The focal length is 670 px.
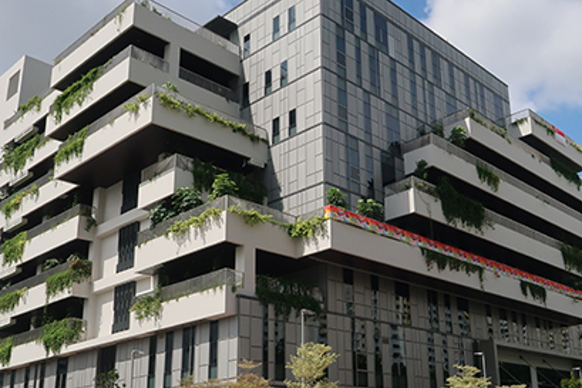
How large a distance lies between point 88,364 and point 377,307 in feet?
65.6

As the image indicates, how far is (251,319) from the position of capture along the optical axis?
36492 mm

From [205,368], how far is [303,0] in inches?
1027

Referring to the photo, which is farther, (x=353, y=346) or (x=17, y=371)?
(x=17, y=371)

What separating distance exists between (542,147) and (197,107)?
121ft

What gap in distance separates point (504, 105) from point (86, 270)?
4151 cm

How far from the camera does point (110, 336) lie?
44.3m

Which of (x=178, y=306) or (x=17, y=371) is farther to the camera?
(x=17, y=371)

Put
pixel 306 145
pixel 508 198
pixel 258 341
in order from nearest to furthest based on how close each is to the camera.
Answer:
pixel 258 341 → pixel 306 145 → pixel 508 198

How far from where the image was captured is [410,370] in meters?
42.6

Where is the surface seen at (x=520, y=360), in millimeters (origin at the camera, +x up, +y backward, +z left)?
(-13451, -52106, -18521)

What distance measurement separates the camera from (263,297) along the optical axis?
37213 millimetres

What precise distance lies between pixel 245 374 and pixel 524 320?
29309mm

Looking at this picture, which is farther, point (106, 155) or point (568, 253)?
point (568, 253)

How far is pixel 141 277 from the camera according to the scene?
43778mm

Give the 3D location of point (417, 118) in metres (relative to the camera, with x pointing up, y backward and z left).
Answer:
(5.95, -52.50, -9.99)

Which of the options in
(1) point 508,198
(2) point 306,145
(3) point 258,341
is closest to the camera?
(3) point 258,341

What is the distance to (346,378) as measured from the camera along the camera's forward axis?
38775 millimetres

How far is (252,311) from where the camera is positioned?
36696 millimetres

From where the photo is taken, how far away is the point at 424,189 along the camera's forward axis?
1777 inches

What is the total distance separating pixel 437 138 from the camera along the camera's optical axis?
157 ft

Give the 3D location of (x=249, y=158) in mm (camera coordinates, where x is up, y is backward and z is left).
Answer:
(2380, -46025, 2724)

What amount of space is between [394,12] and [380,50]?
480 cm
